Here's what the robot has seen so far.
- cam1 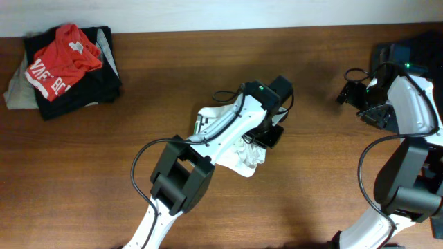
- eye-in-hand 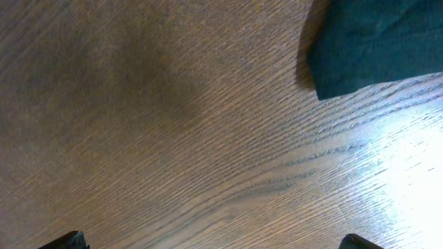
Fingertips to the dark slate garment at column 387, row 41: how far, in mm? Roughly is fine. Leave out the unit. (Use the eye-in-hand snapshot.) 138
